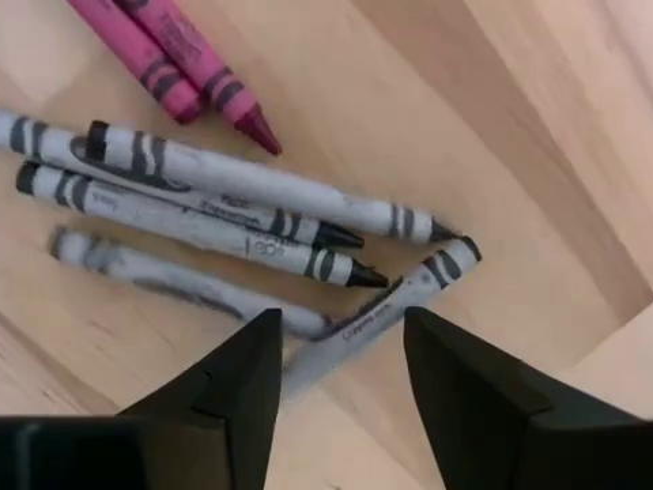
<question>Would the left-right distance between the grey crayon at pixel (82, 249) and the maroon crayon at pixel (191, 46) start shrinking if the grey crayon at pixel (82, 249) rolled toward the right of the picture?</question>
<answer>Yes</answer>
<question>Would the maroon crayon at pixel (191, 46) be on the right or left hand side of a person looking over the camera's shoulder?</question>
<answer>Left</answer>
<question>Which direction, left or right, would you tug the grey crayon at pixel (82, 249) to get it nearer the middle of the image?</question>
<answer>Right</answer>
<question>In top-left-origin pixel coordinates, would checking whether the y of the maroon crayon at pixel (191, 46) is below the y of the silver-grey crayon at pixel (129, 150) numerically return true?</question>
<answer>Yes</answer>
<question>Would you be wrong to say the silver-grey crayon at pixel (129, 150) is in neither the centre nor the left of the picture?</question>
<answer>Yes</answer>
